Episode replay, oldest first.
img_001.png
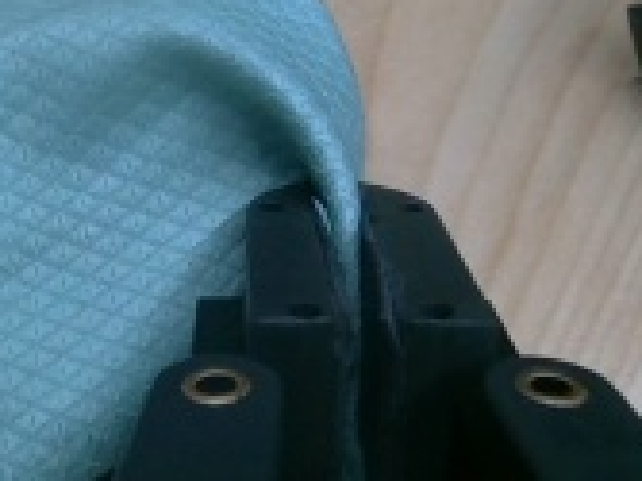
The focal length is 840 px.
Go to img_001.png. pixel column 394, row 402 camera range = 3.2 in.
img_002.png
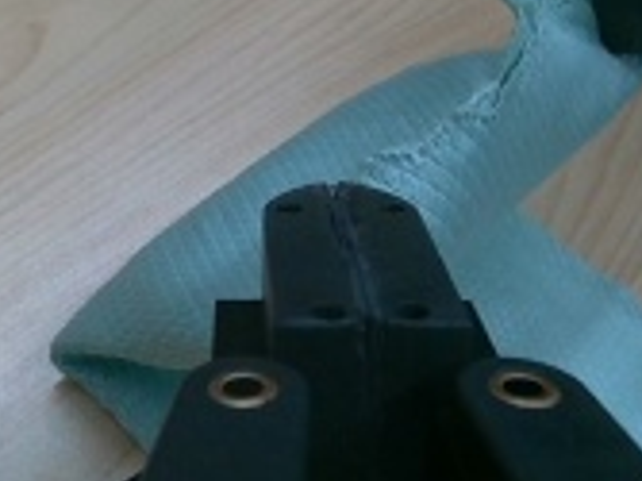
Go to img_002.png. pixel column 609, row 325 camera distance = 8.9 in.
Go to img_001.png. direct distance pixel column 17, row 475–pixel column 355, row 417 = 1.7 in.
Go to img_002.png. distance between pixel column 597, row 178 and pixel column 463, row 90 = 4.6 in.
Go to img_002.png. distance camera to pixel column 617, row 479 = 2.5 in.
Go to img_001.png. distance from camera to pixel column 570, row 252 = 6.8 in.
